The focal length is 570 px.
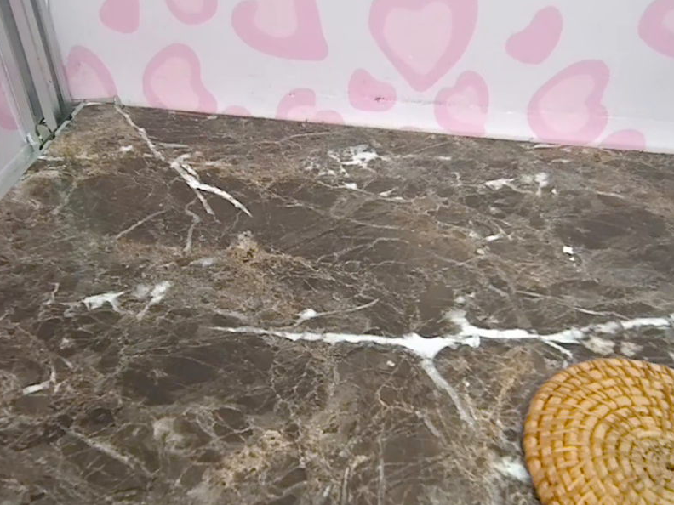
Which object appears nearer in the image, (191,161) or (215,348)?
(215,348)

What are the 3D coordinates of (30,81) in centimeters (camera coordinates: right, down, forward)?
(-23.7, -12.1, 44.4)

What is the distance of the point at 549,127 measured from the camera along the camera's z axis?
0.447m

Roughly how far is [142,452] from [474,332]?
161mm

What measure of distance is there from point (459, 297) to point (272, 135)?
7.43 inches

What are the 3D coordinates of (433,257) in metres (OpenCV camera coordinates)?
(0.052, 0.004, 0.321)

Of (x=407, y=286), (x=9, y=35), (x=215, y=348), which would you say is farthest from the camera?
(x=9, y=35)

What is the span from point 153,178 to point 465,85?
0.236m

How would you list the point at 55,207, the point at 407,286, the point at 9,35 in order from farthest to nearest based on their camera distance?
the point at 9,35 > the point at 55,207 > the point at 407,286

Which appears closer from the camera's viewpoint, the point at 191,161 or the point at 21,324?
the point at 21,324

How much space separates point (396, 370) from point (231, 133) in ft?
0.747

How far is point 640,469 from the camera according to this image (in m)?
0.221

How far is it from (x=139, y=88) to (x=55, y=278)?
0.727 ft

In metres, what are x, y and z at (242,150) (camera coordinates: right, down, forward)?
(-0.066, -0.063, 0.398)

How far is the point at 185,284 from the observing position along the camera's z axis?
295mm

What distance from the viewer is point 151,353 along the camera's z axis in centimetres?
25.8

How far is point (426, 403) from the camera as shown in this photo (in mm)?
245

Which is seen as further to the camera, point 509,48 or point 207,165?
point 509,48

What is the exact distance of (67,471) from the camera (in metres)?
0.211

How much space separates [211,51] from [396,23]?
0.139 meters

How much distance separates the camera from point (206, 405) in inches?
9.37

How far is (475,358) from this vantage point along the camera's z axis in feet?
0.873

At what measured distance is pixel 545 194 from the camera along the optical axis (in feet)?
1.222
